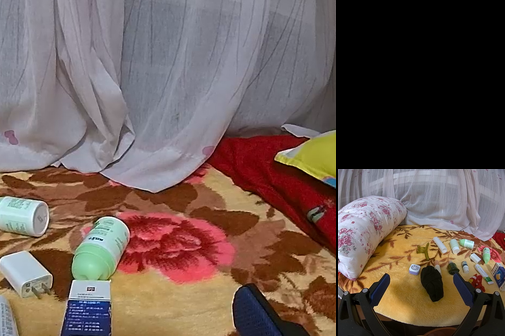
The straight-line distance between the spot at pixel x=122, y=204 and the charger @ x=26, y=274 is 24.9 centimeters.
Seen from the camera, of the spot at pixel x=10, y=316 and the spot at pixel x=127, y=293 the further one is the spot at pixel x=127, y=293.
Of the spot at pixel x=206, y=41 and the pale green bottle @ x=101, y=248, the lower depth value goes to the pale green bottle @ x=101, y=248.
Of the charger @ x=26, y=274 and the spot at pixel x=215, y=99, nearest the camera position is the charger @ x=26, y=274.
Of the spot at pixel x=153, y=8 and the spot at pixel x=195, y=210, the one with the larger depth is the spot at pixel x=153, y=8.
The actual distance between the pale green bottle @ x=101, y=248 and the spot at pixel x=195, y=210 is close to 23.7 centimeters.
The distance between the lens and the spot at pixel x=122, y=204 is 53.8 centimeters.
